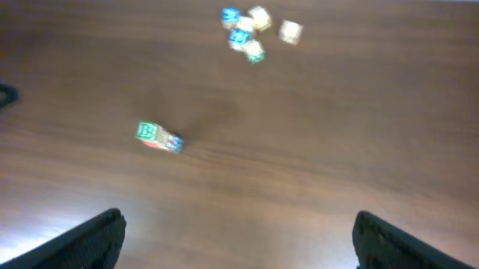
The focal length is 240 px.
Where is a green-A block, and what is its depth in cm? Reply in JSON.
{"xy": [147, 131], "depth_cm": 40.6}
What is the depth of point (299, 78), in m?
0.521
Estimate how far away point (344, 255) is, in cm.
43.3
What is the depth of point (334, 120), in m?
0.491
